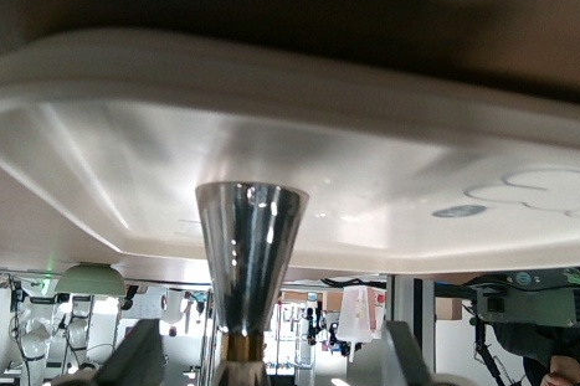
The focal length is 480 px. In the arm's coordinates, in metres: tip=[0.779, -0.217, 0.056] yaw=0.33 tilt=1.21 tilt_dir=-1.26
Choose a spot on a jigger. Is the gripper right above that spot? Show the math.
Jigger: pixel (250, 219)
Where the gripper would land: (274, 300)
Gap right in the picture ≈ -0.008 m
Gap up in the picture ≈ 0.020 m
Picture right, in the arm's axes = (cos(yaw), sin(yaw)) = (cos(0.33), sin(0.33)) = (0.946, 0.324)
Picture up, in the arm's axes = (-sin(yaw), cos(yaw)) = (-0.324, 0.946)
Move = gap right · picture right + gap up · picture up = -0.008 · (0.946, 0.324) + 0.020 · (-0.324, 0.946) = (-0.014, 0.016) m
Goal = tip + move = (0.779, -0.217) + (-0.014, 0.016) = (0.765, -0.201) m
Distance to move = √((-0.014)² + 0.016²) = 0.021 m
Lined up (within 0.02 m)? 0.021 ≥ 0.02, so no
